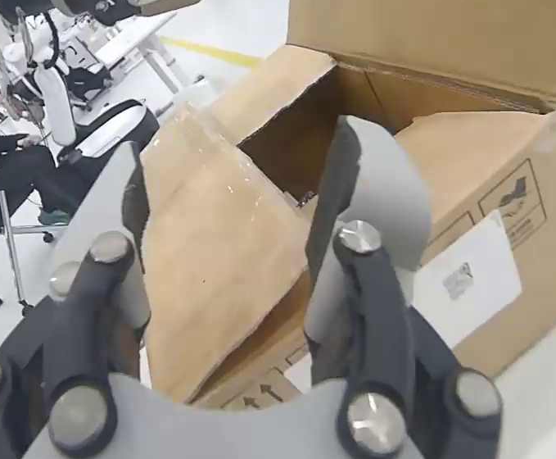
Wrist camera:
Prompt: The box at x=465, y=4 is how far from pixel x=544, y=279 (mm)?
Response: 173

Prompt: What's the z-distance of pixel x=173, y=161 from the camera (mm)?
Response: 329

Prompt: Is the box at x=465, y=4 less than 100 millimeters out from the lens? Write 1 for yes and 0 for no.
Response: 0

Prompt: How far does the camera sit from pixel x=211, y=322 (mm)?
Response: 214

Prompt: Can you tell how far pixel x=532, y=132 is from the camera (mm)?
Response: 192

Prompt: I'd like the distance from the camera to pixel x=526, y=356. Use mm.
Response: 284

